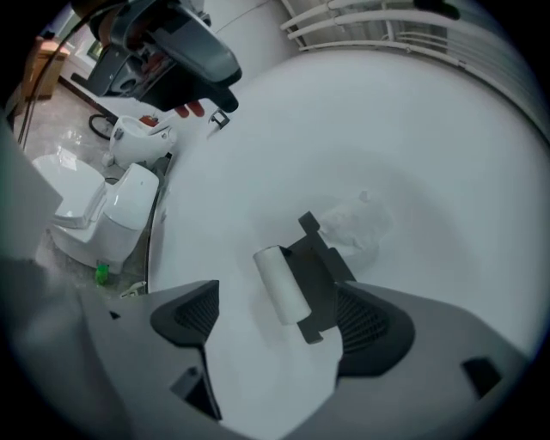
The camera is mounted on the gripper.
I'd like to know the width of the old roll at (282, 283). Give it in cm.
3.7 cm
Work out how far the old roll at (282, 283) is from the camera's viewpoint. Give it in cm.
14.6 cm
